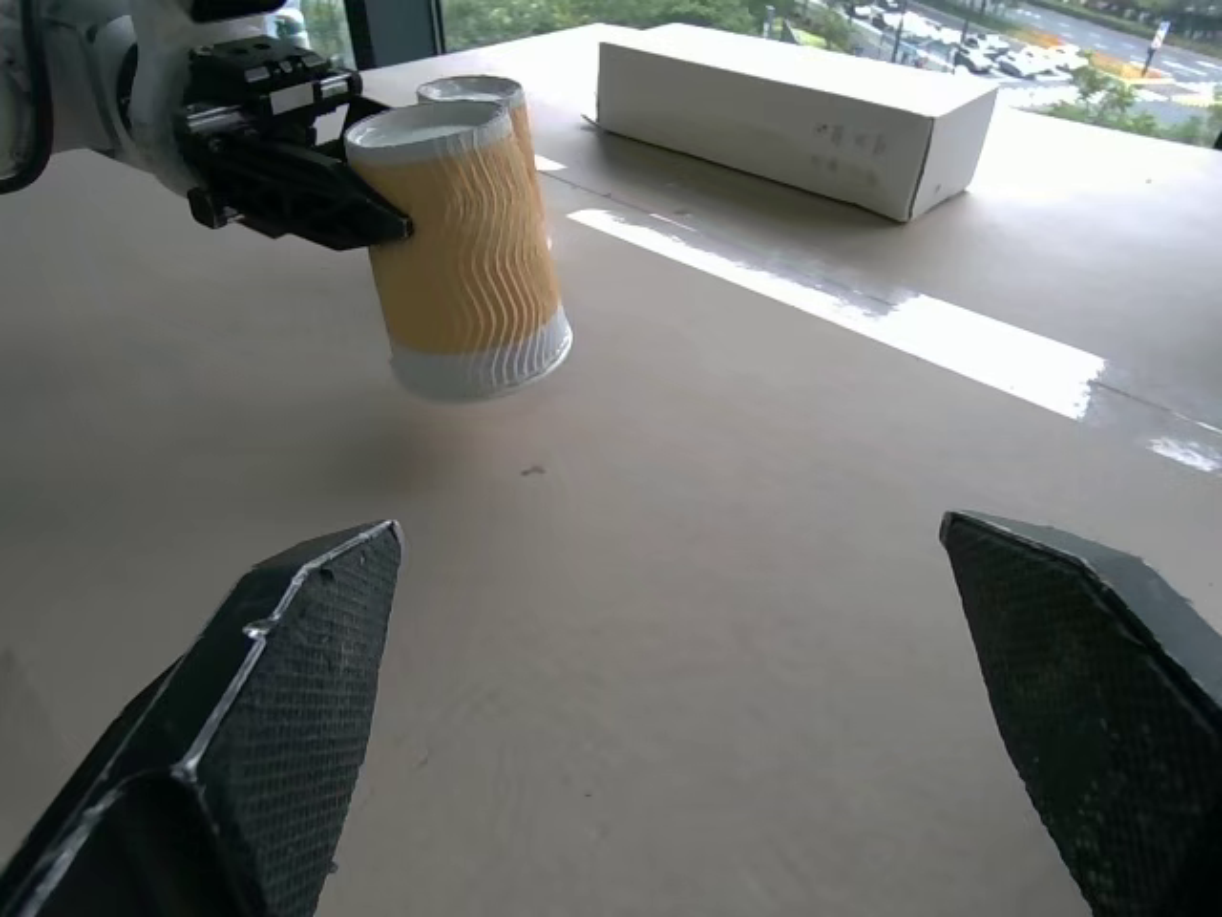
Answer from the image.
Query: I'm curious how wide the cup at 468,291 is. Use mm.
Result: 65
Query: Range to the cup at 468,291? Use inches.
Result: 10.7
